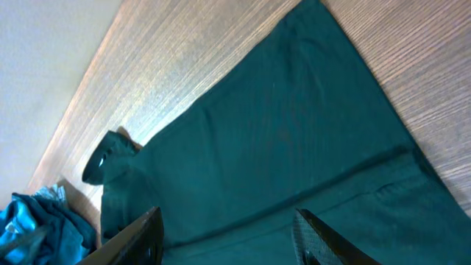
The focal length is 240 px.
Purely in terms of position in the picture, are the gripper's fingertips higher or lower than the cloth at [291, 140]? lower
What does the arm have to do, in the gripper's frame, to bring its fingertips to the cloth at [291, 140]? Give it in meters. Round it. right: 0.07 m, down: 0.05 m, forward: 0.17 m
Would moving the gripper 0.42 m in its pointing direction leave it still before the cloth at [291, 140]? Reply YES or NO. NO
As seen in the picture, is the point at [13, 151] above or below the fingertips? above
